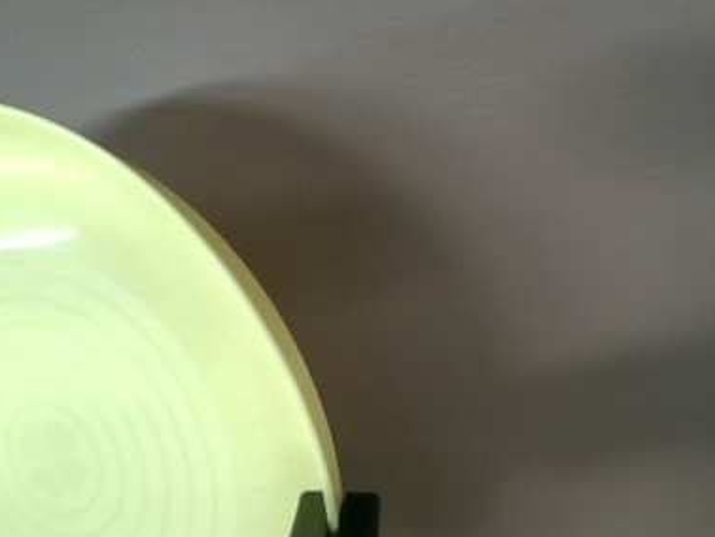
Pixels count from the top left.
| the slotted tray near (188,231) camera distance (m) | Not in the image |
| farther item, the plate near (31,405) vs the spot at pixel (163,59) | spot at pixel (163,59) |
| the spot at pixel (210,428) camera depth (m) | 0.171 |
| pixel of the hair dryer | Hair dryer not visible |
